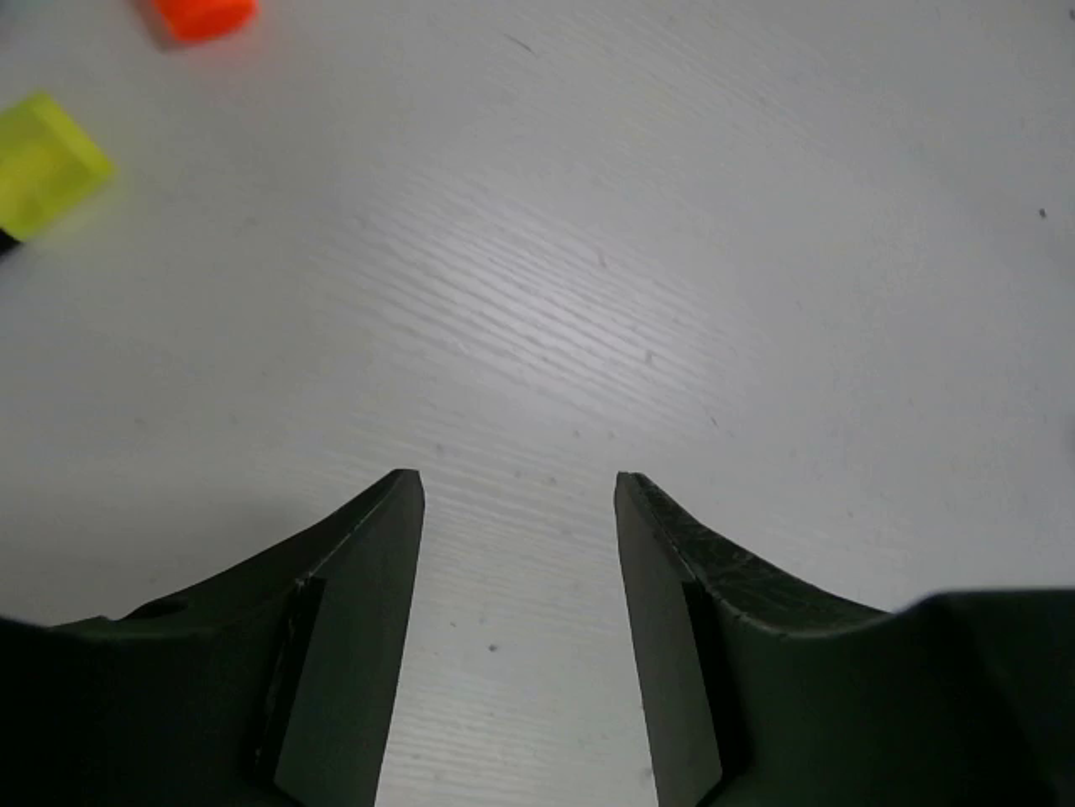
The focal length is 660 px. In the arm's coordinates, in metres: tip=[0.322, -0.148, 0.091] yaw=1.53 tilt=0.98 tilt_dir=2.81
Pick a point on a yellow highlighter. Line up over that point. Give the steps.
Yellow highlighter: at (54, 167)
Going straight down, the gripper lands at: (433, 468)
Offset right in the picture ~ -0.104 m
Offset up in the picture ~ 0.082 m
Picture right, in the arm's axes = (cos(yaw), sin(yaw)) = (cos(1.53), sin(1.53)) = (0.041, 0.999)
Picture up, in the arm's axes = (-sin(yaw), cos(yaw)) = (-0.999, 0.041)
Move = offset right * picture right + offset up * picture up = -0.104 * (0.041, 0.999) + 0.082 * (-0.999, 0.041) = (-0.086, -0.101) m
New position = tip + move = (0.322, -0.148) + (-0.086, -0.101) = (0.236, -0.249) m
Distance to move = sqrt((-0.086)**2 + (-0.101)**2) = 0.133 m
Already lined up (within 0.02 m)? 0.133 >= 0.02, so no
